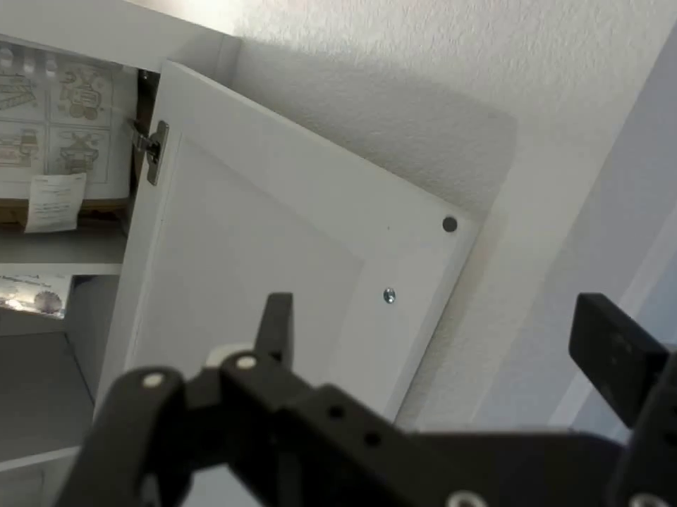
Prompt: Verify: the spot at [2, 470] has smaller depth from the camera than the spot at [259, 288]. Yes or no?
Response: No.

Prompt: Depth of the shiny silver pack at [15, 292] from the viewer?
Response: ~58 centimeters.

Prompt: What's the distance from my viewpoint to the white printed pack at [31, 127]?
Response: ~52 centimeters.

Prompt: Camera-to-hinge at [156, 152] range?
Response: ~51 centimeters.

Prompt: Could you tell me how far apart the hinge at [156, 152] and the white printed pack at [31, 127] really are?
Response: ~13 centimeters.

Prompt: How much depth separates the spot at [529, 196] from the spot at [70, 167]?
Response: ~25 centimeters.

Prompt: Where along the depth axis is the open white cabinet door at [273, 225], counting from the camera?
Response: ~39 centimeters.

